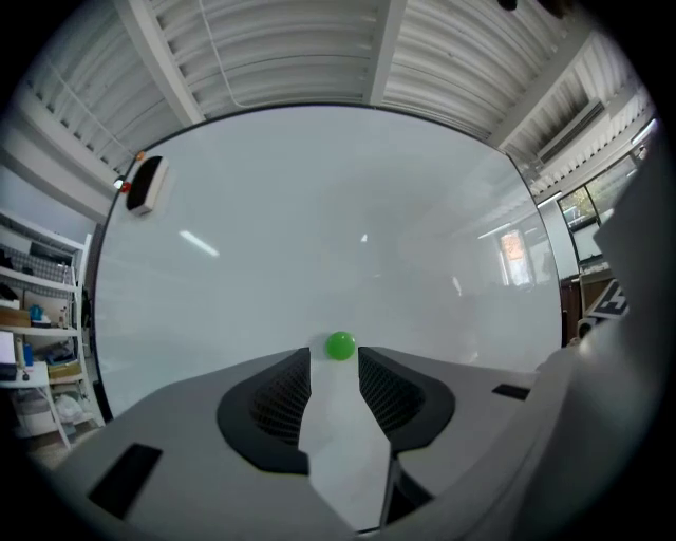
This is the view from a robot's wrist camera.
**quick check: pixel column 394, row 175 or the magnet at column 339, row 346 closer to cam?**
the magnet at column 339, row 346

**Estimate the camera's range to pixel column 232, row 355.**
15.1 cm

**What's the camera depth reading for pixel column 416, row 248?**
20.1 cm

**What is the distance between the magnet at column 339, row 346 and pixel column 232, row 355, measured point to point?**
12.4 cm

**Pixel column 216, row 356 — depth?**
14.7 cm

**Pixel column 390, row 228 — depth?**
20.3 cm

